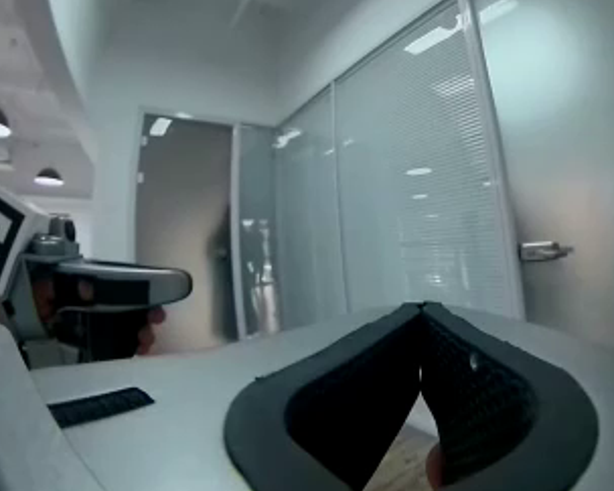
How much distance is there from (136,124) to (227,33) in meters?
1.32

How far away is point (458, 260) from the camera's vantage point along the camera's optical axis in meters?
1.27

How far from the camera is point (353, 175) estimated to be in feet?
6.30

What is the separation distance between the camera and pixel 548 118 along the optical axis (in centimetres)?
80.8

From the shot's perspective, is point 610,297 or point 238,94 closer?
point 610,297

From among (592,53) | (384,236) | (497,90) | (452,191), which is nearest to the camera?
(592,53)

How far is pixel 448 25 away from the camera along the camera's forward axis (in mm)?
1094

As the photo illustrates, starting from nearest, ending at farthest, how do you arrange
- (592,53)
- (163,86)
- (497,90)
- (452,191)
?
(592,53) < (497,90) < (452,191) < (163,86)

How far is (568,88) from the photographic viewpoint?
0.71 metres

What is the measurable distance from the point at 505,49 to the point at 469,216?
752 mm

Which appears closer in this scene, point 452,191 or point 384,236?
point 452,191

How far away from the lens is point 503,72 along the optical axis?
93.0cm

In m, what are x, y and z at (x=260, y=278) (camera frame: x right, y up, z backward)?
(-0.437, -0.315, -3.070)

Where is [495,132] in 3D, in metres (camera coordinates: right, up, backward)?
(0.742, 0.428, -1.002)

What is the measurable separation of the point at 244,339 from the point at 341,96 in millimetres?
2285

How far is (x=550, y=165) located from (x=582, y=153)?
13.1cm

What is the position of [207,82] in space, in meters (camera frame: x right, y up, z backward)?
(-1.055, 1.505, -2.802)

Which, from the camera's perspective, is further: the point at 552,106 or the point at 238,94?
the point at 238,94

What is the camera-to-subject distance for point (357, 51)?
175.1 centimetres

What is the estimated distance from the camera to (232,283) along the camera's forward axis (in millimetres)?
2997

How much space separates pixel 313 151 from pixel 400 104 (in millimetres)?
1002

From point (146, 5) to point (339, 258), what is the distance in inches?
120.50

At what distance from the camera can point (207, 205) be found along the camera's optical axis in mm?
2899
